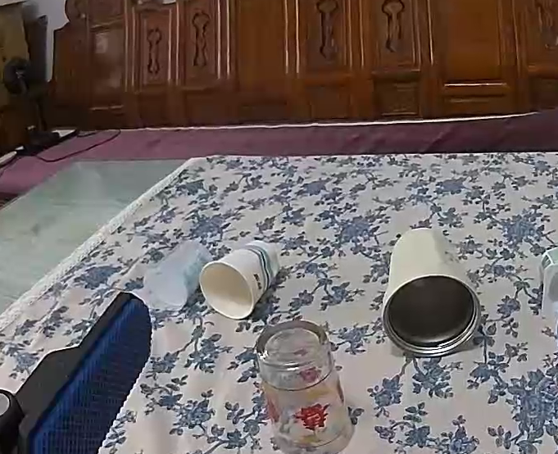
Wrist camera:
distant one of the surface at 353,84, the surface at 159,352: The surface at 353,84
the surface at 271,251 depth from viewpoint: 60.5 cm
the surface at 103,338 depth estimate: 10.2 cm
